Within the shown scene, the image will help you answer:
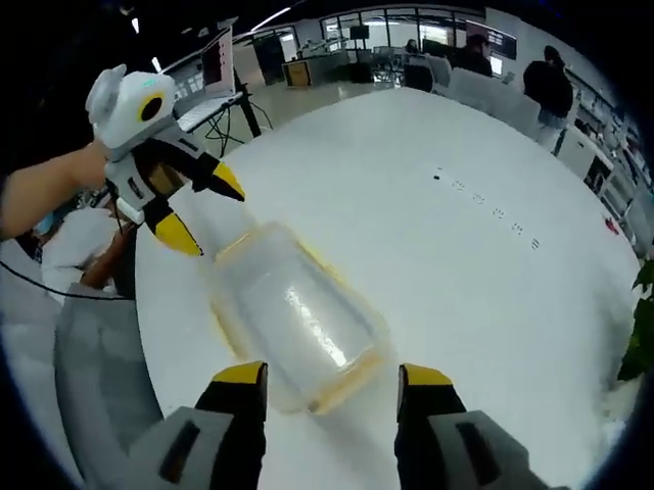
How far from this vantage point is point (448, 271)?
235 mm

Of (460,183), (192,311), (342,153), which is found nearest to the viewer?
(192,311)

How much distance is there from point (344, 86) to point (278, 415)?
423.5 centimetres

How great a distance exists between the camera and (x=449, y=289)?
0.732 ft

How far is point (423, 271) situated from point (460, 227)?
0.323 ft

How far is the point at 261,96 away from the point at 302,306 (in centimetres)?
449.2

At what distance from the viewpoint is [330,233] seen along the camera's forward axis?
0.29 metres

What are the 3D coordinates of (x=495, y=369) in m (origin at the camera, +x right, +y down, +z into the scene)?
(0.184, 0.120, 0.162)

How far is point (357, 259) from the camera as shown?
10.48 inches

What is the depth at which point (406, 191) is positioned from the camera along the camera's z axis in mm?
315

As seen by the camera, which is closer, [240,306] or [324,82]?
[240,306]

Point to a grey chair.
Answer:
(87, 397)

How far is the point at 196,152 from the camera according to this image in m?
0.17

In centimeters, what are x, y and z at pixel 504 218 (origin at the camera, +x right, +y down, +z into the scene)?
(28.4, -6.8, 25.7)

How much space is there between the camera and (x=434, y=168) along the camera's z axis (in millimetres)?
338

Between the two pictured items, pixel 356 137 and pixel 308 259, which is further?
pixel 356 137

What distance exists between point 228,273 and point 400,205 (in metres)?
0.27

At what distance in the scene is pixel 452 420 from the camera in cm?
4.5
